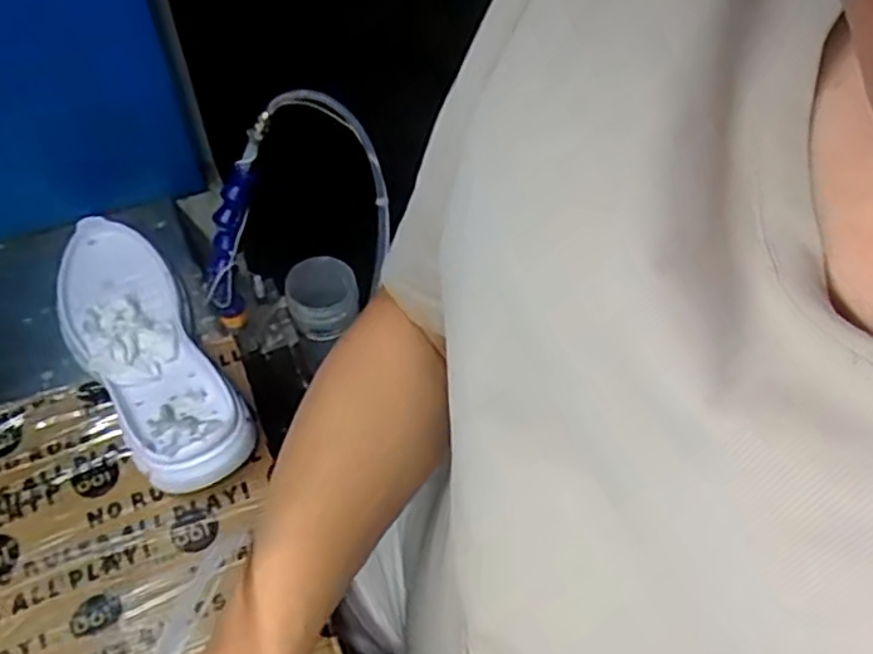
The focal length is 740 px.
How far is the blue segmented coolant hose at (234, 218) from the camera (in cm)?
60.8
